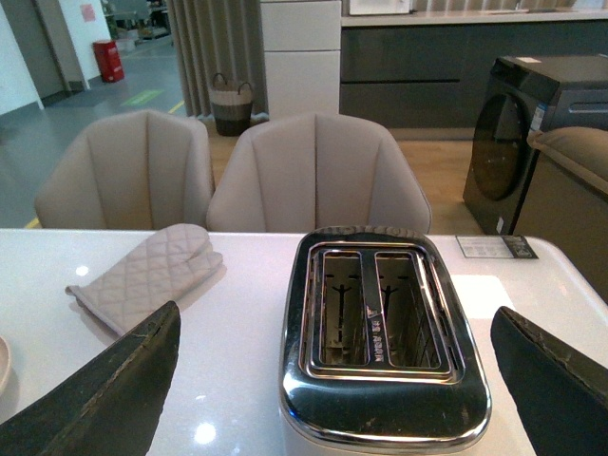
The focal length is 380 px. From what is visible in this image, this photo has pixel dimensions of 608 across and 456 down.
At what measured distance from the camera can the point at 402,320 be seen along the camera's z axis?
1.410 feet

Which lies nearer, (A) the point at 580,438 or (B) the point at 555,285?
(A) the point at 580,438

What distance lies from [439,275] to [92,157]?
0.93 metres

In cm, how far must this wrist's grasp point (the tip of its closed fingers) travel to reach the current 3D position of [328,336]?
38.3

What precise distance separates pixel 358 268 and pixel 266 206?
53.0cm

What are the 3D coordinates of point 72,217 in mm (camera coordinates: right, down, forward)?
(-585, -39, 949)

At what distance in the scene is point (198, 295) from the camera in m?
0.62

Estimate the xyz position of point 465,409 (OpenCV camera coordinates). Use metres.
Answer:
(0.107, 0.117, 0.248)

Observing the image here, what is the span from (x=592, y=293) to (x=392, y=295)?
1.387 ft

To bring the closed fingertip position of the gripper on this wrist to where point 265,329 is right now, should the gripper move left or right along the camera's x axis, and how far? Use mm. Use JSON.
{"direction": "left", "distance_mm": 65}

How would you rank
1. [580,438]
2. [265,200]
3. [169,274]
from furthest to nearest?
[265,200] > [169,274] > [580,438]

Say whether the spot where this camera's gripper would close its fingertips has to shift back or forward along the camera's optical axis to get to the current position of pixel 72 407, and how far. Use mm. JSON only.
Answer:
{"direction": "back", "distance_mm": 37}

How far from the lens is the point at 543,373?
0.264ft

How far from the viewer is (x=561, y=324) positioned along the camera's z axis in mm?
563

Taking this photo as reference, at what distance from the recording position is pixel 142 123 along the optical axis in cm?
95.9

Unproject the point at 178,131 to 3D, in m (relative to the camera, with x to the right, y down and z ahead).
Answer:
(-0.308, -0.247, 0.924)

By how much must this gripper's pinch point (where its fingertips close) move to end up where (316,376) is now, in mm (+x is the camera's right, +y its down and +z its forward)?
(1, 81, 171)

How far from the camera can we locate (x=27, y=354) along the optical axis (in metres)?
0.52

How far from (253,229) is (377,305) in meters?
0.59

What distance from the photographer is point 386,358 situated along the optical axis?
0.28 m

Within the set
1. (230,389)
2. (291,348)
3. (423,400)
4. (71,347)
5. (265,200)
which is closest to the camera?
(423,400)

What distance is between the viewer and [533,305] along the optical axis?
59.4cm

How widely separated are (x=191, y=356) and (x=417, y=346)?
31.0 cm

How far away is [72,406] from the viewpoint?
0.210 ft

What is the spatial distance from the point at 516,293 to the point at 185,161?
753 mm

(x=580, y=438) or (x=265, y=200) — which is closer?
(x=580, y=438)
